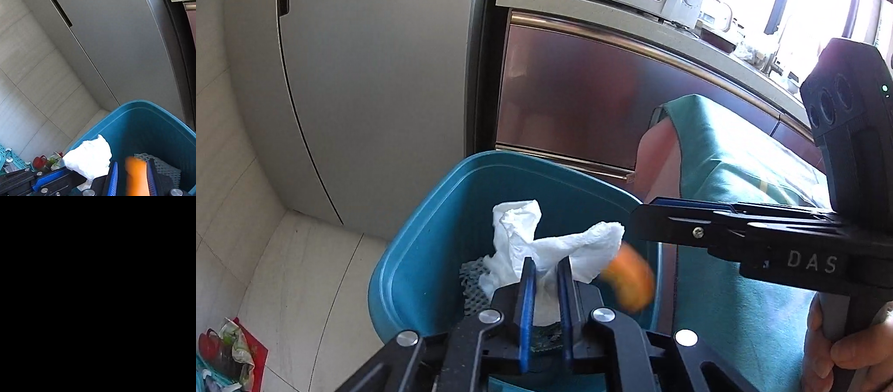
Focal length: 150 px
Question: For this image, determine the depth of the blue trash bin seen at <179, 129>. Round it. Don't use digits.
Answer: seven inches

Question: the camera and the spot at <49, 141> less than 30 inches apart?
Answer: no

Question: How far away from the viewer does the spot at <118, 62> sit? Round it. Don't use digits.
Answer: twenty-seven inches

Question: depth from camera for the crumpled white tissue seen at <89, 158>
Round it. Don't use digits.
Answer: six inches

Question: Less than 90 inches from the camera: is that where the spot at <38, 159> is?
Answer: yes

Question: I want the depth gap: how far behind the spot at <45, 182> is the spot at <49, 37>? Round it. Don't use digits.
Answer: thirty-eight inches

